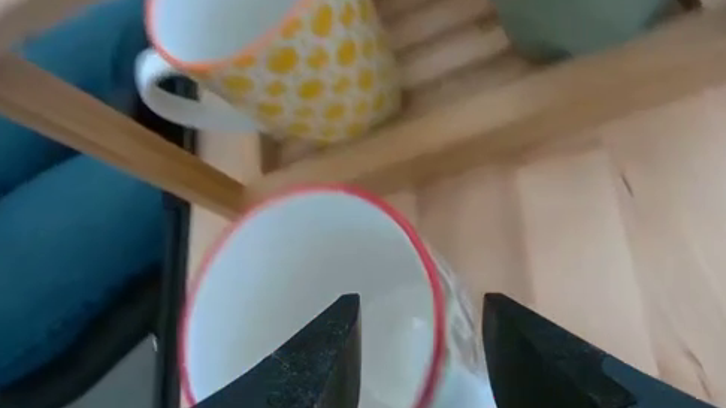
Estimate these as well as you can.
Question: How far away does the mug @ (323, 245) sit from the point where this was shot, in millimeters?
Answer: 163 mm

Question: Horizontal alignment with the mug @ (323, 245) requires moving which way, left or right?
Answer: Left

